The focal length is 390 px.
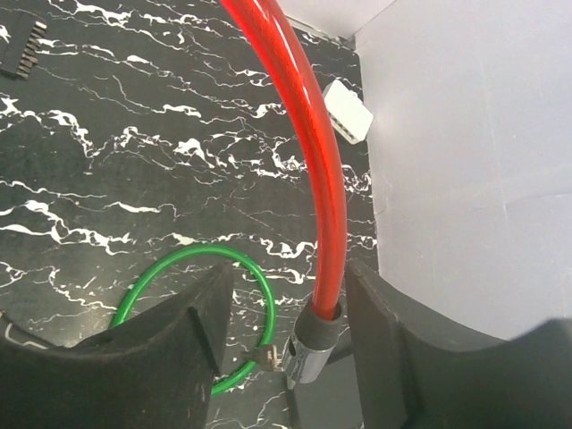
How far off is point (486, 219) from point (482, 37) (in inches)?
10.68

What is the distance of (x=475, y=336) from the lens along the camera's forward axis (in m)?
0.075

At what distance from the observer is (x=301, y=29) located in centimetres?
70.1

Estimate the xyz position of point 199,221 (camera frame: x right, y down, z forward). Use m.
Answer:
(-0.114, 0.009, 0.515)

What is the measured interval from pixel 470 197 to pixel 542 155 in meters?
0.109

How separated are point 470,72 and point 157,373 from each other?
644 millimetres

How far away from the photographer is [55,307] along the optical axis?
1.334 ft

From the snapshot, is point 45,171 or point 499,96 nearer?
point 45,171

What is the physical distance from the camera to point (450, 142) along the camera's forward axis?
0.602 metres

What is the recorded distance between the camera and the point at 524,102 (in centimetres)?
51.4

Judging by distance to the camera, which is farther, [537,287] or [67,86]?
[537,287]

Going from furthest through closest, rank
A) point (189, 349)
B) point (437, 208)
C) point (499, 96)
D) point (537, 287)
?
1. point (437, 208)
2. point (499, 96)
3. point (537, 287)
4. point (189, 349)

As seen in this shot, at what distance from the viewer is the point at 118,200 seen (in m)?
0.463

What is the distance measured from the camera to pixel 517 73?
52.6 centimetres

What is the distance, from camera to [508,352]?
0.136 ft

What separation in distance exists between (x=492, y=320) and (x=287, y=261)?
0.300 m

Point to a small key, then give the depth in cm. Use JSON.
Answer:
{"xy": [273, 357], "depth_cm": 53.1}

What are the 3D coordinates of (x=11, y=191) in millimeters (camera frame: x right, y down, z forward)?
(-285, -24, 404)
